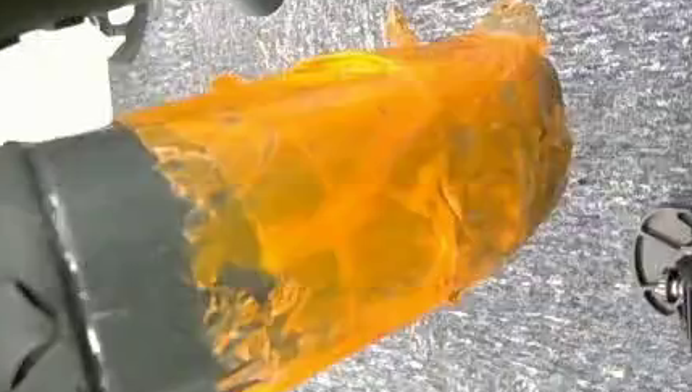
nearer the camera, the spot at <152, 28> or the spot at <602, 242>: the spot at <602, 242>
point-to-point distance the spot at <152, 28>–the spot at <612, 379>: 77 centimetres
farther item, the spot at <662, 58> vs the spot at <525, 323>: the spot at <525, 323>
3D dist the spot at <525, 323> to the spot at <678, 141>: 22 centimetres
